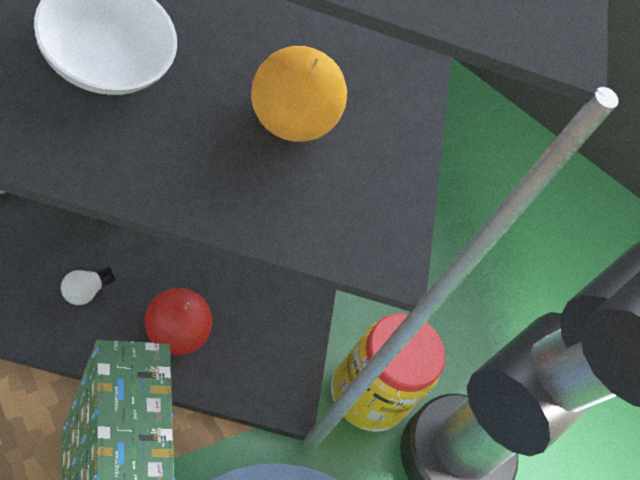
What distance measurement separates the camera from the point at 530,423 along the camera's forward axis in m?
1.074

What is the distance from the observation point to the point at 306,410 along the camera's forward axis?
1.240 meters

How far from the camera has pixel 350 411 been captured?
4.070ft

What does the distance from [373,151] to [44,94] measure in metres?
0.281

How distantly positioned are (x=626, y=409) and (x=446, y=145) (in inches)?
14.92

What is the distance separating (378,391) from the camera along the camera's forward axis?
118.8 cm

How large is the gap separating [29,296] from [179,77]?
1.019 feet

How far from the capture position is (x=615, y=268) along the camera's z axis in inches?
39.69

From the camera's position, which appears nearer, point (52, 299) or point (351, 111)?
point (351, 111)

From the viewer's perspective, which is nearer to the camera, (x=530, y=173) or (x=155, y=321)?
(x=530, y=173)

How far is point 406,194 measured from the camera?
1.044m

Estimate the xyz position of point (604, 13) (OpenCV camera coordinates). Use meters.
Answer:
(0.185, -0.147, 0.794)

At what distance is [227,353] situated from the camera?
124.4 cm

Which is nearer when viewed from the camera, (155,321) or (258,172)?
(258,172)

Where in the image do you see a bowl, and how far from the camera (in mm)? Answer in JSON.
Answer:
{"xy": [106, 42], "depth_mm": 1018}

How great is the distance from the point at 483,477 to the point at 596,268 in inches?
13.94

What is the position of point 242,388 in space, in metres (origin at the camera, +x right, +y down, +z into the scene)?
(-0.078, 0.149, 1.229)

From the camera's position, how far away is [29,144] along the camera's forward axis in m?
0.949
